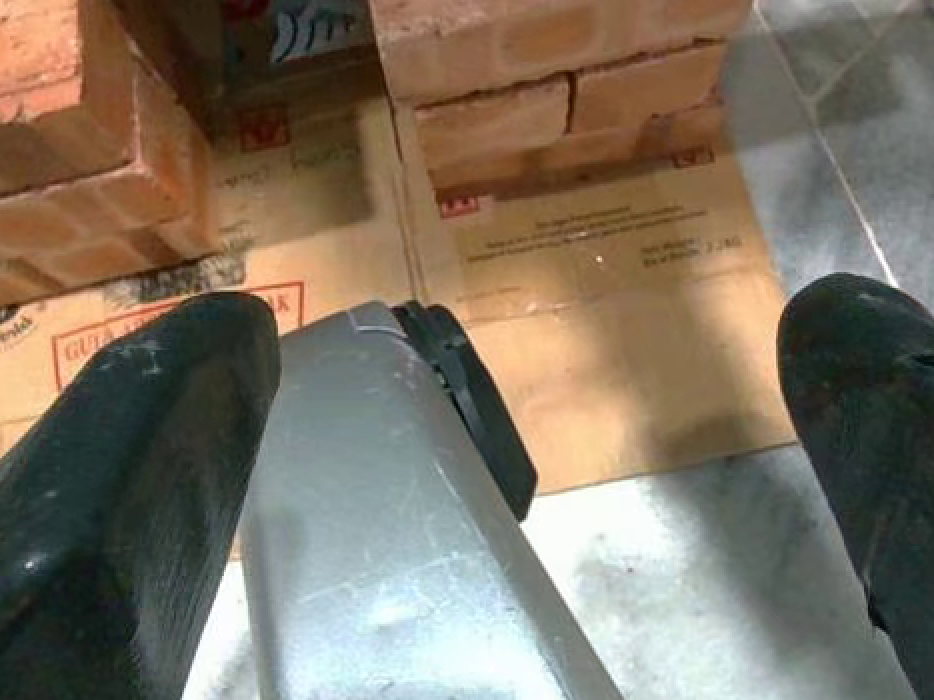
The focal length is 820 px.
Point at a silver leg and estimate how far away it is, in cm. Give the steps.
Position in the image: (407, 587)
Opposite edges: (257, 678), (516, 526)
Span in pixels = √((516 - 257)² + (678 - 526)²) = 300 px
Actual span ≈ 5.3 cm
Distance from the camera = focal length × actual span / span in pixels = 820 × 5.3 / 300 = 14.5 cm
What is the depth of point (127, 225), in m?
0.535
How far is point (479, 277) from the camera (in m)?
0.577
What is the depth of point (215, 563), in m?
0.082
